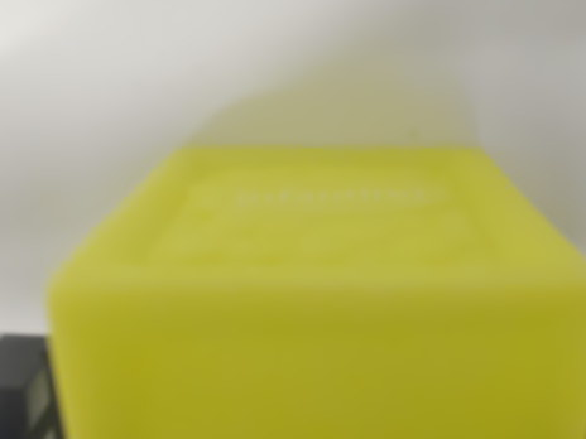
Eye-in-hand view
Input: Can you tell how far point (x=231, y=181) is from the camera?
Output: Around 10.1 cm.
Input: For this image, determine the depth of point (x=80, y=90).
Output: Around 11.1 cm.
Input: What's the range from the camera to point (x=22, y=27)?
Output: Around 10.8 cm.
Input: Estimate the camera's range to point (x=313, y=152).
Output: Around 11.1 cm.
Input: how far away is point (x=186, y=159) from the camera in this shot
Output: Around 10.8 cm.
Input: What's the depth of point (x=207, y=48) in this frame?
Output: Around 10.7 cm.
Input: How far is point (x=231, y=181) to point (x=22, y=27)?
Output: Around 4.4 cm.
